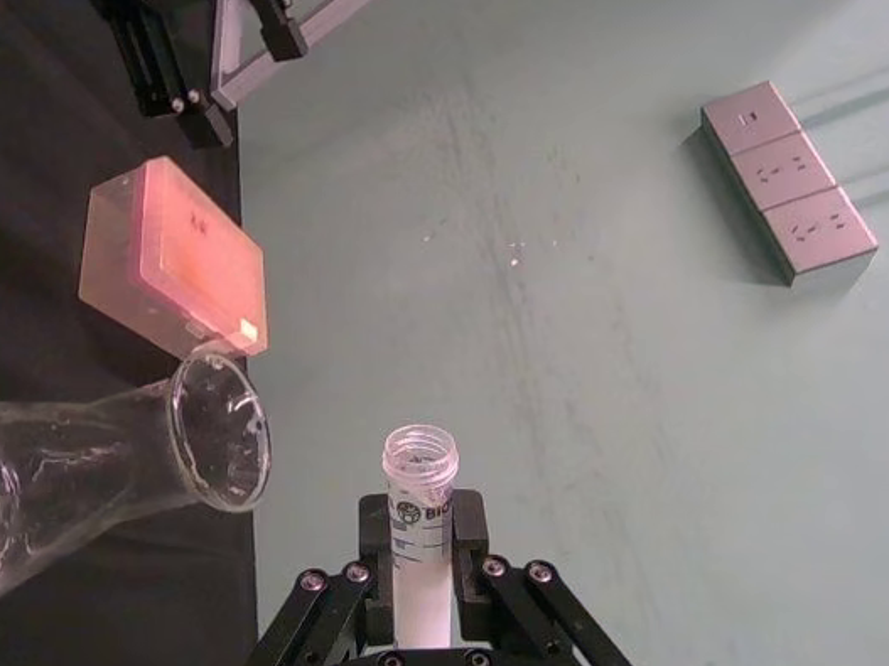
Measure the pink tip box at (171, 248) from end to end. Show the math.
Real size ~ 12.1 cm
Opposite edges: (170, 159), (174, 354)
Size in the image = sqrt((174 - 170)**2 + (354 - 159)**2) = 195 px
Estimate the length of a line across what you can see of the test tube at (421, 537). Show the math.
Real size ~ 1.3 cm
Opposite edges: (392, 537), (451, 537)
Size in the image = 451 - 392 = 59 px
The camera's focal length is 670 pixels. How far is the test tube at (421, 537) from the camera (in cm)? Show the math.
Distance from the camera = focal length * real size / size in the image = 670 * 1.3 / 59 = 14.8 cm
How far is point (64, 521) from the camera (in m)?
0.177
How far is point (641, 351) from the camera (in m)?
0.755
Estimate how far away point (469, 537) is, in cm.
14.4
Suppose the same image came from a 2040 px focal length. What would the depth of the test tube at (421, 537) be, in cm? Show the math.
Distance from the camera = focal length * real size / size in the image = 2040 * 1.3 / 59 = 44.9 cm
